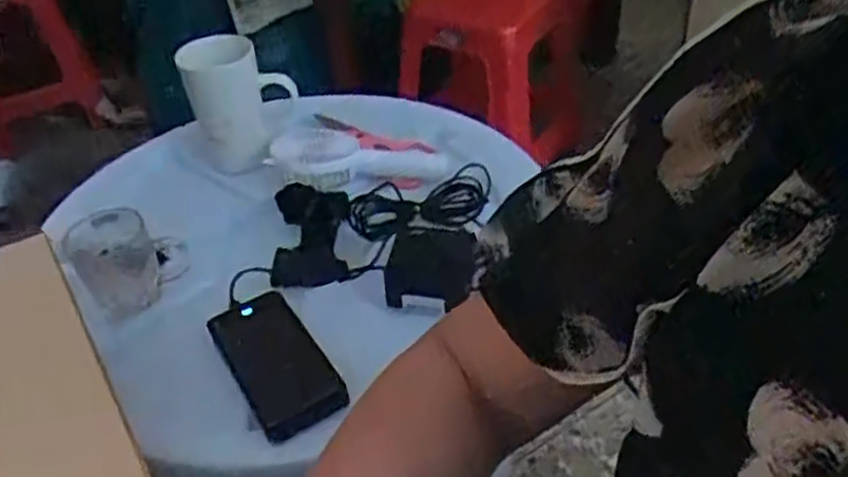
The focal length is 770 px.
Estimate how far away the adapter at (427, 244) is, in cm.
79.8
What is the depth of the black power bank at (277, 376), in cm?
67.3
